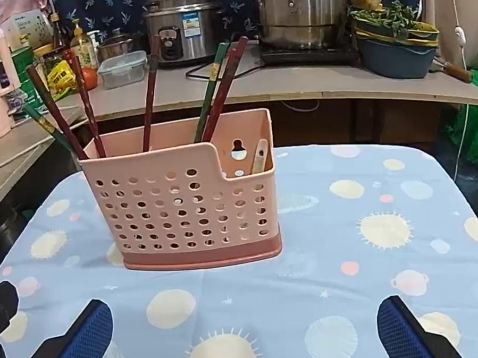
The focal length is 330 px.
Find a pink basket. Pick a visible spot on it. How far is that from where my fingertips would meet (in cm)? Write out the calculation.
Where the fingertips would meet: at (248, 302), depth: about 12.9 cm
Pink basket: at (179, 205), depth: about 30.6 cm
Forward = object depth - fingertip depth = 30.6 - 12.9 = 17.7 cm
Right of the fingertips: about -6.3 cm
Down from the fingertips: about -4.2 cm
Total distance = sqrt(forward^2 + right^2 + down^2) = sqrt(17.7^2 + (-6.3)^2 + (-4.2)^2) = 19.3 cm
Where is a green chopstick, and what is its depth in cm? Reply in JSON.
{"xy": [224, 47], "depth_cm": 28.5}
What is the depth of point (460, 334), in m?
0.244
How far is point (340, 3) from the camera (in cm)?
74.6
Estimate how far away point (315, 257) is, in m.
0.345
